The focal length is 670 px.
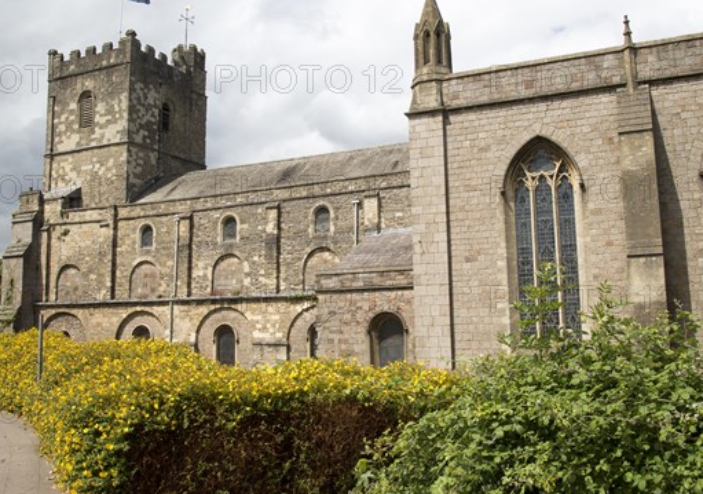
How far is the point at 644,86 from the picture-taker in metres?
14.8

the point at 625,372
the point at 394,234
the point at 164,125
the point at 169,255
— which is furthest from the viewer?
the point at 164,125

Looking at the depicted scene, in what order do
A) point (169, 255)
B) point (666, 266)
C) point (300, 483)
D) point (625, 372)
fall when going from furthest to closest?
1. point (169, 255)
2. point (666, 266)
3. point (300, 483)
4. point (625, 372)

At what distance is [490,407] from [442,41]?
13.4 m

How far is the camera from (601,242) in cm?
1476

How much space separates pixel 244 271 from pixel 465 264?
697 inches

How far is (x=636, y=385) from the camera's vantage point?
192 inches

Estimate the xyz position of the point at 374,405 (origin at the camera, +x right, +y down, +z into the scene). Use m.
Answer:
(0.29, 1.96, 8.35)

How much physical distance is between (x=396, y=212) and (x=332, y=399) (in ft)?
65.7

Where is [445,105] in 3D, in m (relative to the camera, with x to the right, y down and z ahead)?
(2.30, -3.48, 16.45)

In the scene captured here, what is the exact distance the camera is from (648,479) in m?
4.35

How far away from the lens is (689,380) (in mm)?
5040

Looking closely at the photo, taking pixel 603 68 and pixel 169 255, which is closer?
pixel 603 68

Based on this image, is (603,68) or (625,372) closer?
(625,372)

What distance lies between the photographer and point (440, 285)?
15.7 metres

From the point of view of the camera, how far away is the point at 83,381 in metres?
10.3

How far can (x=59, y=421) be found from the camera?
950cm

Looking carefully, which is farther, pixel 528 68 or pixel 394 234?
pixel 394 234

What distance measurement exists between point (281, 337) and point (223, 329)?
3552 millimetres

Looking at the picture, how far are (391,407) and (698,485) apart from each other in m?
4.53

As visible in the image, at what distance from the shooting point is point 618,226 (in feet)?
48.1

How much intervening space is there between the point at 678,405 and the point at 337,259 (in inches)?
968

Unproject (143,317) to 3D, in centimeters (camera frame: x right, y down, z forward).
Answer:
(-1019, 344, 3290)
